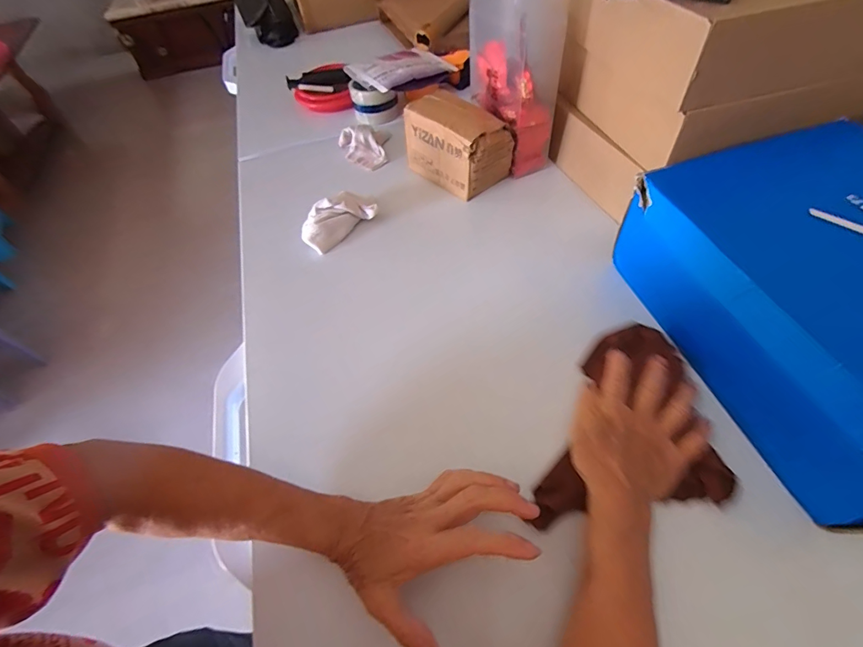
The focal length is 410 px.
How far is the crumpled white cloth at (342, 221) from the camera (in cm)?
59.3
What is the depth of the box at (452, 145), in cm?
63.2
